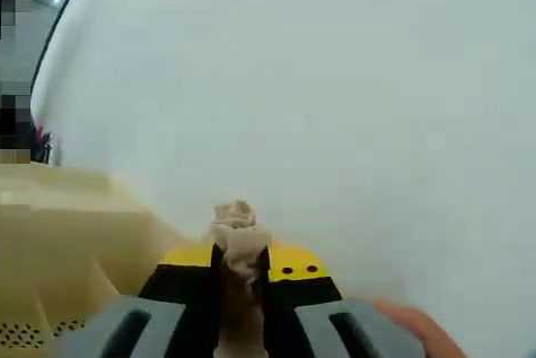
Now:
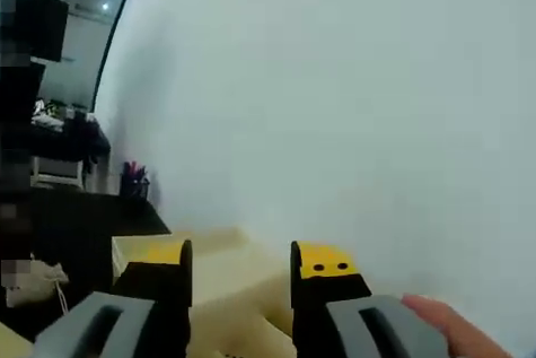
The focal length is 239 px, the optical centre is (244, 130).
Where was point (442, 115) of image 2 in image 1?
[309, 0]
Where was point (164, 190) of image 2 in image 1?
[65, 155]
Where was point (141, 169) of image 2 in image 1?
[46, 135]
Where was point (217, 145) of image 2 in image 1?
[103, 93]
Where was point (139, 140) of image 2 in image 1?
[55, 114]
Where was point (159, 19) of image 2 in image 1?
[92, 0]
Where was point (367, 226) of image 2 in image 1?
[220, 142]
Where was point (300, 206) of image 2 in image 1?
[156, 133]
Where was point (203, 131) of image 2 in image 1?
[97, 85]
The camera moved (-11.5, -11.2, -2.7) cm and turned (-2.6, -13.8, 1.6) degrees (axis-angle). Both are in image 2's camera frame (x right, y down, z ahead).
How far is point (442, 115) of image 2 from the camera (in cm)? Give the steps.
Same point in image 1: (309, 0)
Lens distortion: too large to triangulate
Depth by eye: about 18.9 cm
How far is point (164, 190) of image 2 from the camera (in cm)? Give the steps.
Same point in image 1: (65, 155)
Lens distortion: too large to triangulate
Depth by eye: about 63.0 cm
